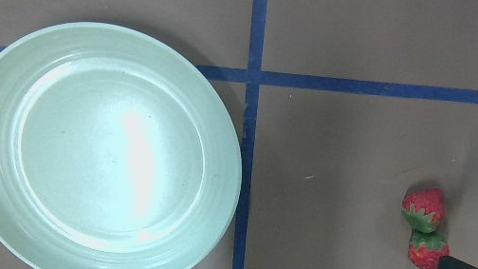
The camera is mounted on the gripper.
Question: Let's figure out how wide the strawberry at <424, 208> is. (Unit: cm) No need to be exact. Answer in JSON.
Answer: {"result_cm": 3}

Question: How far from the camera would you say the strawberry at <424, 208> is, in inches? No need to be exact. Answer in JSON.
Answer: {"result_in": 13}

